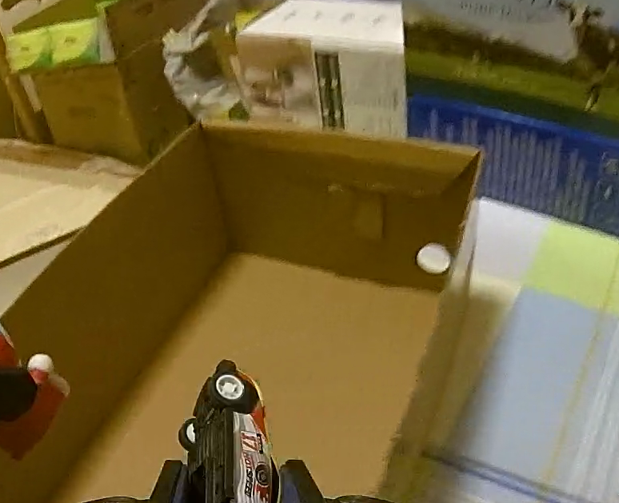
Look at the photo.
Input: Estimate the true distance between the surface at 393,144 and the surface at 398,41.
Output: ~18.6 centimetres.
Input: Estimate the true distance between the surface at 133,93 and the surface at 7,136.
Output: ~59.9 centimetres.
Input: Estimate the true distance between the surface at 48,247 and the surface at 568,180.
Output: ~71.8 centimetres.
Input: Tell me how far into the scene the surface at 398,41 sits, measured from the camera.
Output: ~52.3 centimetres.
